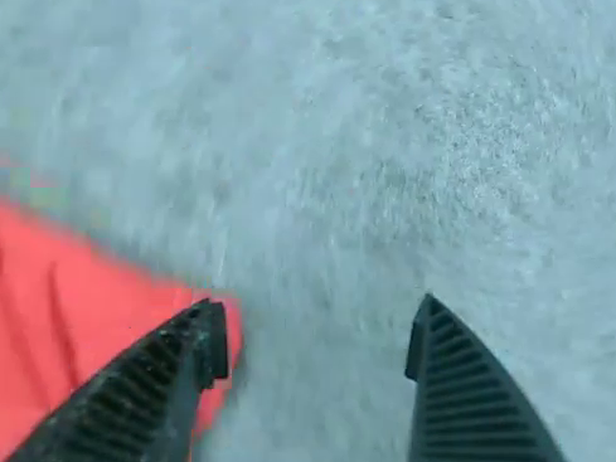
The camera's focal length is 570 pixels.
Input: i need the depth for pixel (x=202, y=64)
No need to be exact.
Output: approximately 22 centimeters
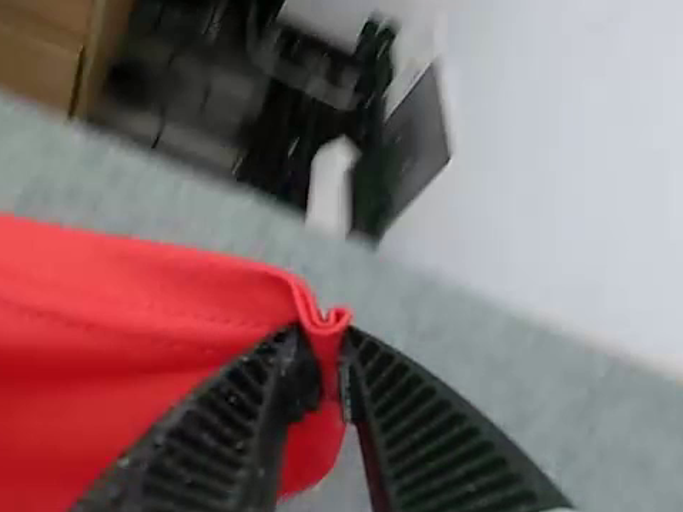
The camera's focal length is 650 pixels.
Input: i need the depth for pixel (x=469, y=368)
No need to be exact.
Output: approximately 39 centimeters
